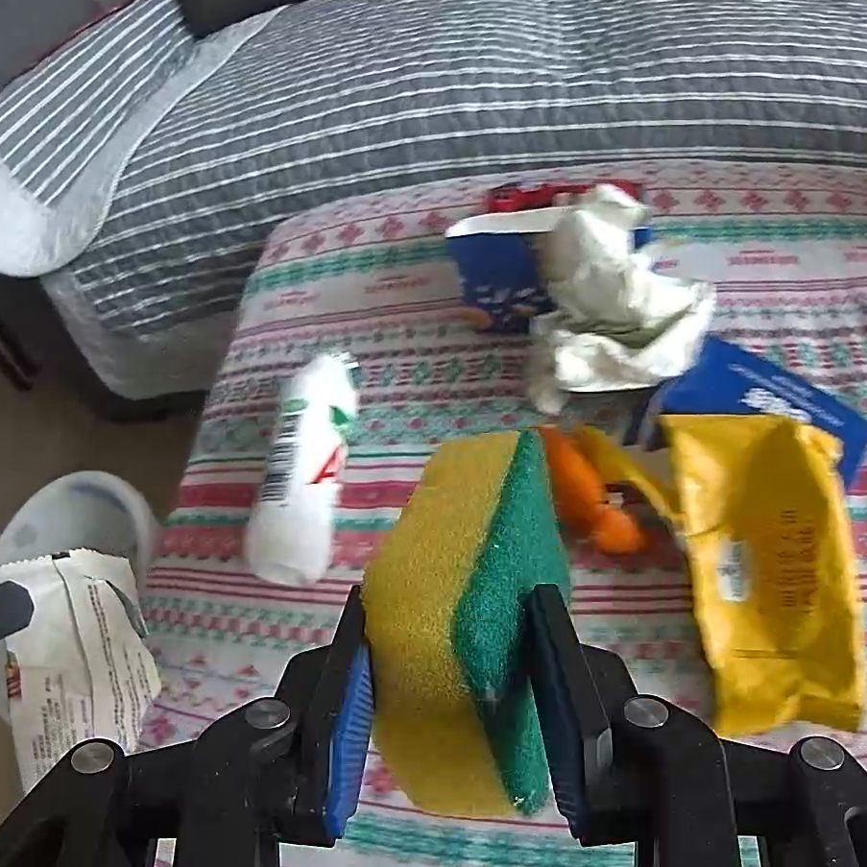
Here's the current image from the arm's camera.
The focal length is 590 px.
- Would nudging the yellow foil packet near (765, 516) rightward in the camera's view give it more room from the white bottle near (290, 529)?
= yes
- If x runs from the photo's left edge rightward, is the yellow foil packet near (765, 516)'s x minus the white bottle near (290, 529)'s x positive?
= yes
